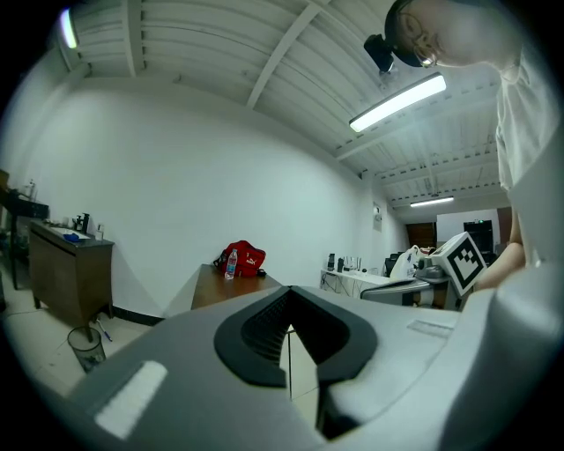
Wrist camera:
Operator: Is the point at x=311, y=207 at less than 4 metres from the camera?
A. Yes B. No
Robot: A
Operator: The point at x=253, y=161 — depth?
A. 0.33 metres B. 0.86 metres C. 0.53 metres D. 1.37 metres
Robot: D
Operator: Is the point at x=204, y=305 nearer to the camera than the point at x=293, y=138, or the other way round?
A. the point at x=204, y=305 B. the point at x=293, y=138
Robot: A
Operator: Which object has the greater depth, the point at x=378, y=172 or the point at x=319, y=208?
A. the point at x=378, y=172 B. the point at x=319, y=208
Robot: A
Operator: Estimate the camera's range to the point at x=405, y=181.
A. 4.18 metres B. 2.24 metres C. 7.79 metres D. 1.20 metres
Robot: B
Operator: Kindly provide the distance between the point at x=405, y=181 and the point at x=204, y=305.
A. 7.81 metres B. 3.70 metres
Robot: B
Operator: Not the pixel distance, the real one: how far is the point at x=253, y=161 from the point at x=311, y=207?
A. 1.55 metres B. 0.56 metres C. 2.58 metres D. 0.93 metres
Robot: D
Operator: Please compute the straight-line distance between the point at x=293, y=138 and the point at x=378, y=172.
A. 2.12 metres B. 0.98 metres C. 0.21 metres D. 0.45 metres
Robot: A
